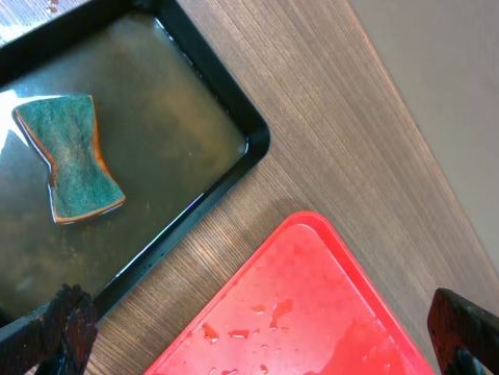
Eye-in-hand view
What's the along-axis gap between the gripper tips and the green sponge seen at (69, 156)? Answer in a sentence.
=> I'd say 161 mm.
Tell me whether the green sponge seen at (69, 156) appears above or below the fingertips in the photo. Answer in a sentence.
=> In the photo, the green sponge seen at (69, 156) is above the fingertips.
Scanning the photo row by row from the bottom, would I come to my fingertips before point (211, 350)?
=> No.
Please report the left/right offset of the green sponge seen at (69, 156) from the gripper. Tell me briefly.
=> Around 142 mm to the left.
